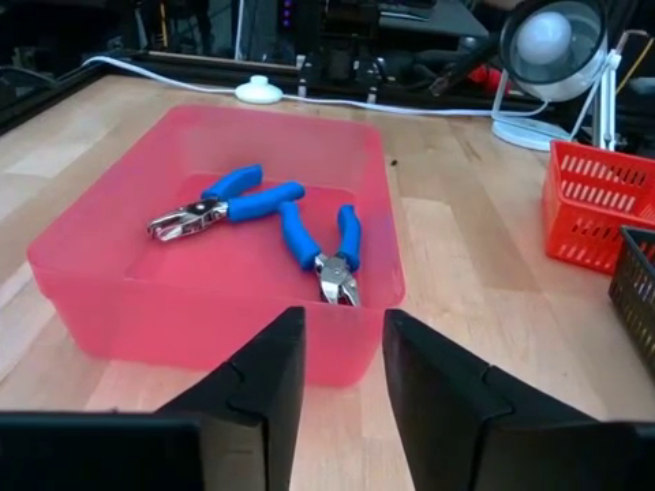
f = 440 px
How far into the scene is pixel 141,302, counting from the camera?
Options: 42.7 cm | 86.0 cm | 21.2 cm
21.2 cm
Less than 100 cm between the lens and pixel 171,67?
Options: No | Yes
Yes
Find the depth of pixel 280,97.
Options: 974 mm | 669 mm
669 mm
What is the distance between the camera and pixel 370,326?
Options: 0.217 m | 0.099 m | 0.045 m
0.217 m
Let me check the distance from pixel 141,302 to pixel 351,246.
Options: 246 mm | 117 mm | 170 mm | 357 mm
170 mm
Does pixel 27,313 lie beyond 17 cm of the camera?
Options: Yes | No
Yes
